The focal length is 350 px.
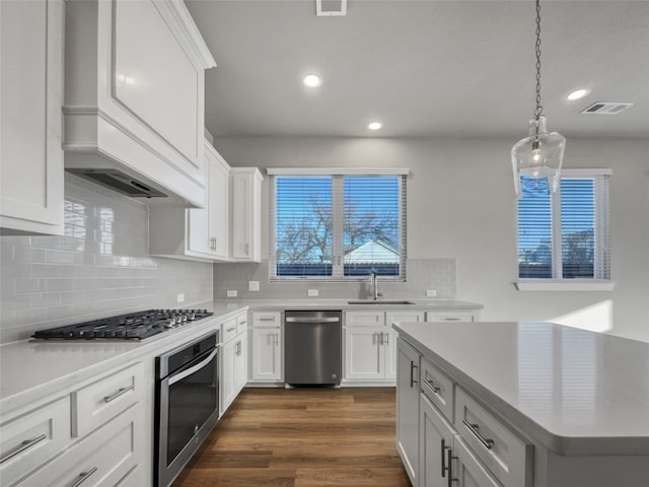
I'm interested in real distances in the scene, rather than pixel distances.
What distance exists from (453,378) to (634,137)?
4795mm

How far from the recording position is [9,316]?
145cm

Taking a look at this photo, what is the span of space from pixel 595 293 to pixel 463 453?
418 centimetres

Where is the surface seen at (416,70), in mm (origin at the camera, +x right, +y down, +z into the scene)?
(728, -1372, 2779)

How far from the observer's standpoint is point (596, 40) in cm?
243

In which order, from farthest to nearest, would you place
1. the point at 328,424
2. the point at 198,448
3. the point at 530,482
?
the point at 328,424 → the point at 198,448 → the point at 530,482

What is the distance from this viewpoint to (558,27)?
2283mm

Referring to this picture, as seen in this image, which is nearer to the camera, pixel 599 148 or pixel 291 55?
pixel 291 55

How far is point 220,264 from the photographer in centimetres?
412

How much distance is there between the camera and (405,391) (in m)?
1.94

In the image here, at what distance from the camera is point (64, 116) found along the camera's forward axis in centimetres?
128

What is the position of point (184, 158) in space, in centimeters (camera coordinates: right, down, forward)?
(-82, -50, 206)

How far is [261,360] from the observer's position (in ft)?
11.6

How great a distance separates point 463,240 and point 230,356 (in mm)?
2955

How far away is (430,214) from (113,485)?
12.4 feet

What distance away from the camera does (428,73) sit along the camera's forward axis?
2.83m

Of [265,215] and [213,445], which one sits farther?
[265,215]

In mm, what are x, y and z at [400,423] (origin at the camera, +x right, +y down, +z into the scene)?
(448, 1067, 2076)

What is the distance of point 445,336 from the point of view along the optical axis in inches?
66.5

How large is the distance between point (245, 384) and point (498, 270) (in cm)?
315

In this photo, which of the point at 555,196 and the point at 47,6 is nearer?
the point at 47,6

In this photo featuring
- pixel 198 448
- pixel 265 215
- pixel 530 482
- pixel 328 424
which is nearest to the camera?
pixel 530 482

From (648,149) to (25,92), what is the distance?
5.84m
